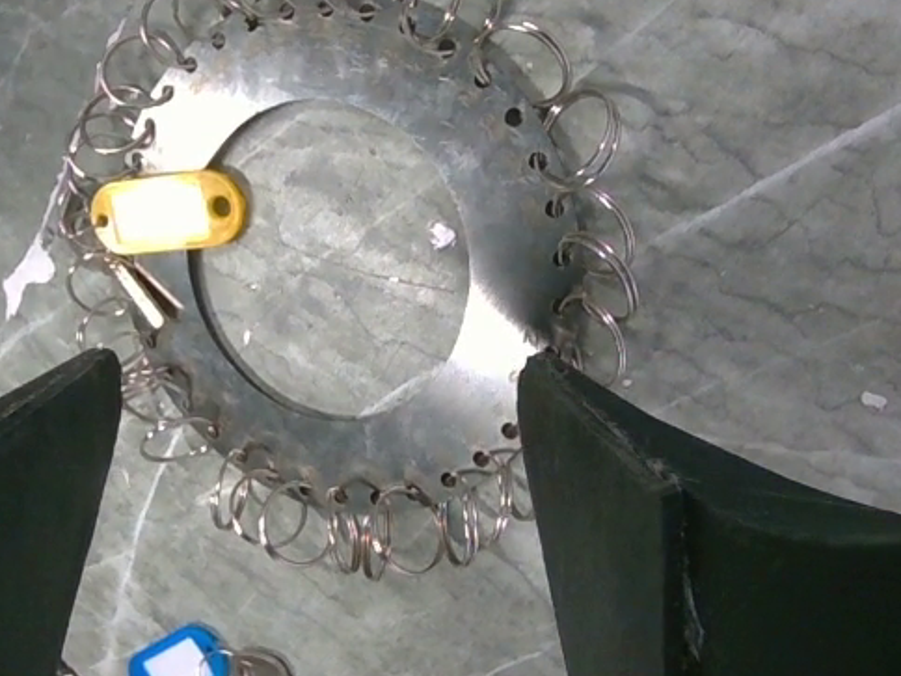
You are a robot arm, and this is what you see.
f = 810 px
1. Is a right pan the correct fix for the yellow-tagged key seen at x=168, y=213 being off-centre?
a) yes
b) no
b
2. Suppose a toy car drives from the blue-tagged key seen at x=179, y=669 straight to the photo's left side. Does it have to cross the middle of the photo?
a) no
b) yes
a
